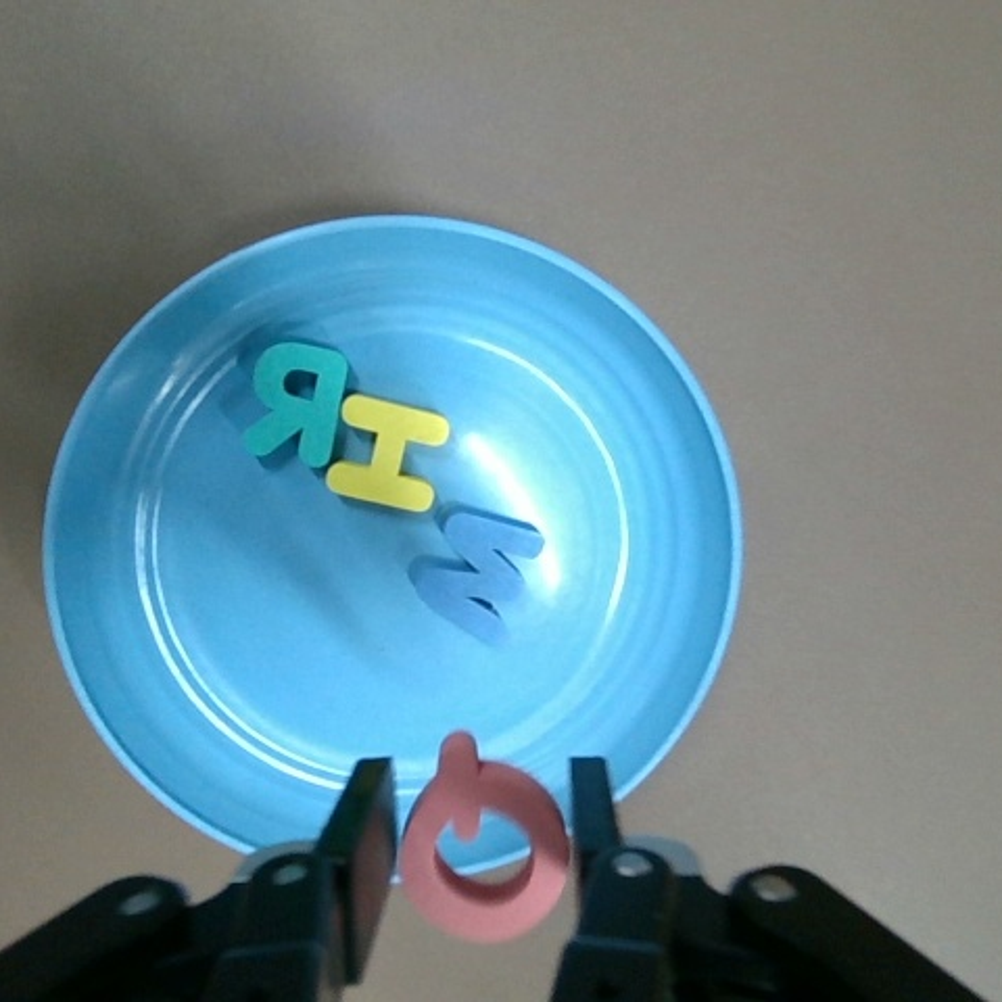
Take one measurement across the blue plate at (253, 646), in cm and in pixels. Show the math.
Real size ~ 19.2 cm
Edge pixels: (47, 569), (732, 475)
Apparent size = sqrt((732 - 47)**2 + (569 - 475)**2) = 691 px
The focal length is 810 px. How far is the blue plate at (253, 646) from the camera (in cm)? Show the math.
Distance = focal length * real size / apparent size = 810 * 19.2 / 691 = 22.5 cm
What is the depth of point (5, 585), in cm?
23.5
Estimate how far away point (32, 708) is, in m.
0.243
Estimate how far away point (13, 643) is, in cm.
23.9
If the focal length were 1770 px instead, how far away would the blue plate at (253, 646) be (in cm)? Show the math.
Distance = focal length * real size / apparent size = 1770 * 19.2 / 691 = 49.2 cm
